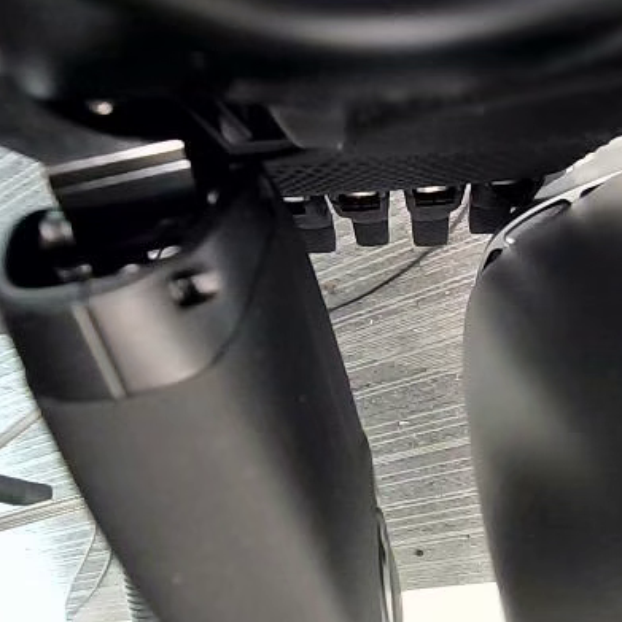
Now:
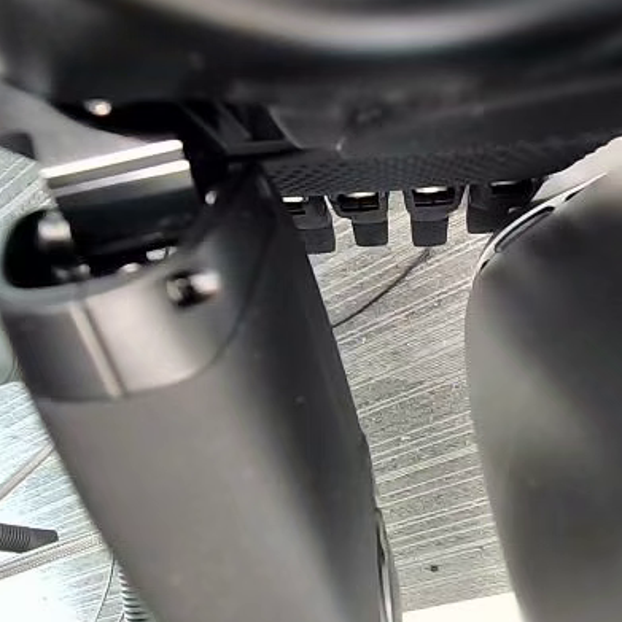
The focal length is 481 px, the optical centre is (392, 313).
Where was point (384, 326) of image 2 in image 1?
[392, 310]
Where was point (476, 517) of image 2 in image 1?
[466, 507]
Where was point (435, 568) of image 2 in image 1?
[420, 553]
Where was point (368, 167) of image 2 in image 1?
on the gripper
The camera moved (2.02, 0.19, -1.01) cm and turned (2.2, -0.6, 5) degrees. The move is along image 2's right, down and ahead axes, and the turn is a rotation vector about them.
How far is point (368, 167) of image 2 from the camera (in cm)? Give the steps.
In image 1: it moves with the camera, so can't triangulate
Depth by eye ≈ 7.8 cm
